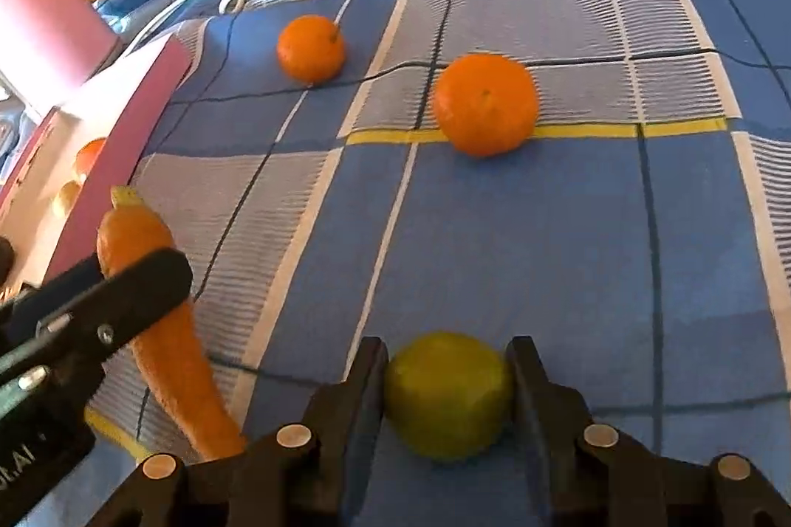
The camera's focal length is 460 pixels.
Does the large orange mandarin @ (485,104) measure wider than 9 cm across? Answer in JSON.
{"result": false}
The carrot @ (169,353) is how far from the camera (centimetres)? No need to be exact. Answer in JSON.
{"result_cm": 11}
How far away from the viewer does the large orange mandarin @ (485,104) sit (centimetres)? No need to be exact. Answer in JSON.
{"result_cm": 15}
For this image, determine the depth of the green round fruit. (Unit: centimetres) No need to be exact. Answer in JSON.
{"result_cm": 10}
